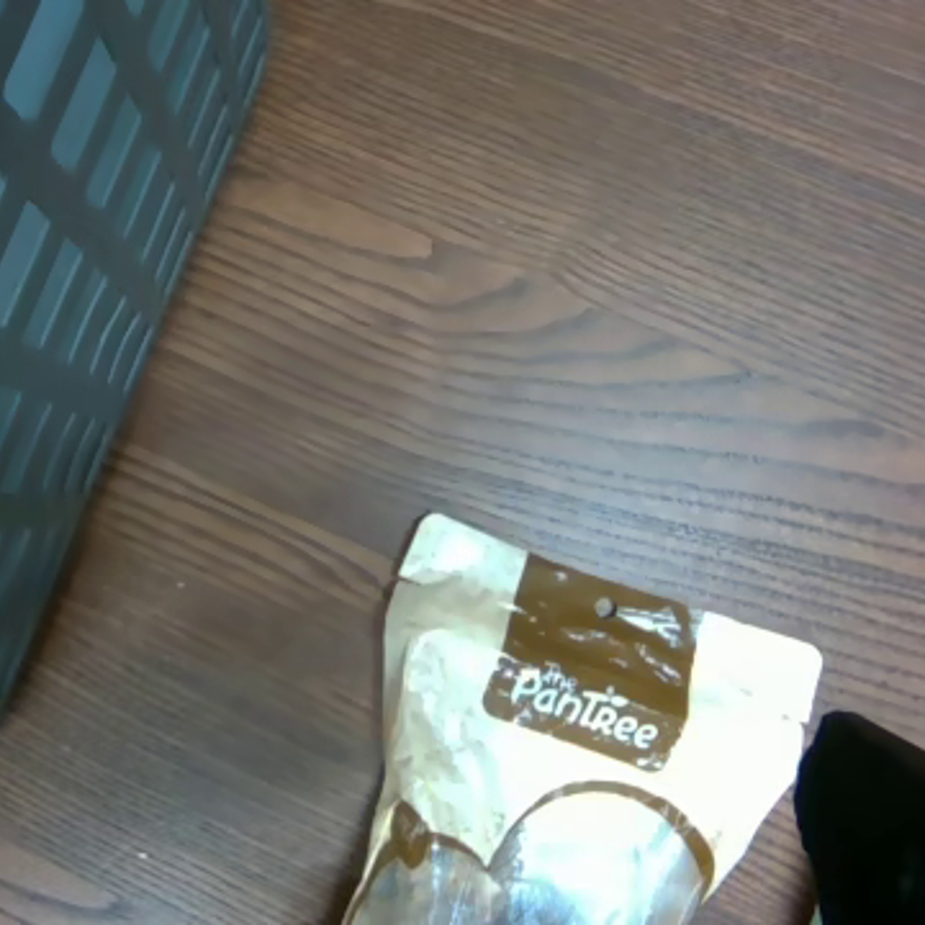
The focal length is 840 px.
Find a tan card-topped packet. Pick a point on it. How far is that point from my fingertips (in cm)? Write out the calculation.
Where the fingertips would meet: at (343, 760), depth ≈ 9.5 cm
Tan card-topped packet: at (597, 710), depth ≈ 29.9 cm
Ahead = object depth - fingertip depth = 29.9 - 9.5 = 20.4 cm
Right of the fingertips ≈ 8.9 cm
Down from the fingertips ≈ 5.4 cm
Distance = √(ahead² + right² + down²) = √(20.4² + 8.9² + 5.4²) = 22.9 cm
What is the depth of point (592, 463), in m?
0.322
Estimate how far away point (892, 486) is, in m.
0.316
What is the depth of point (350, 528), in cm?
32.6
